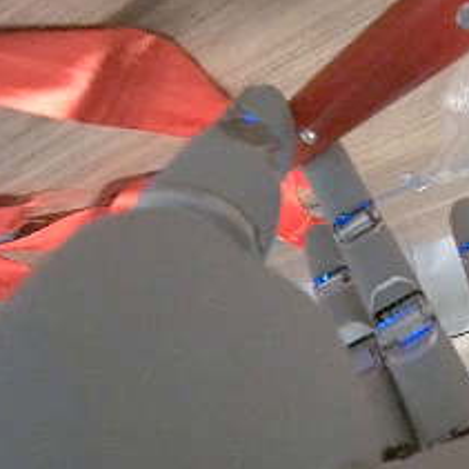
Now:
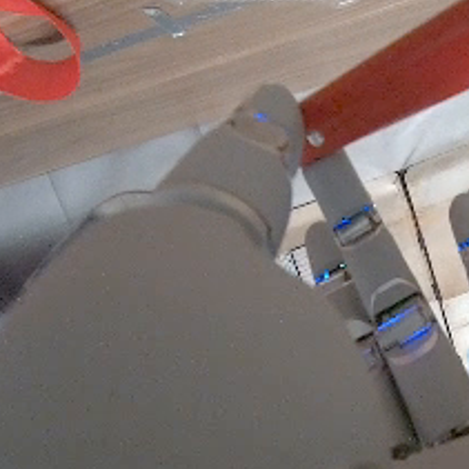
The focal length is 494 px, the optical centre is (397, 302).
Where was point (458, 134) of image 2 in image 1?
out of view
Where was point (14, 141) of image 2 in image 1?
[277, 266]
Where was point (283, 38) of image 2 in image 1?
out of view
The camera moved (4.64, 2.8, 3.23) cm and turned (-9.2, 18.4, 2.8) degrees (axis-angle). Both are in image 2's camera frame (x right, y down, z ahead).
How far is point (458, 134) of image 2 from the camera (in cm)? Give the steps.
Same point in image 1: out of view, so can't triangulate
Estimated depth ≈ 67.3 cm
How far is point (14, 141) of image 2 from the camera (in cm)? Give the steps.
Same point in image 1: (277, 266)
Lens distortion: small, but non-square pixels can throw off triangulation
Estimated depth ≈ 52.6 cm
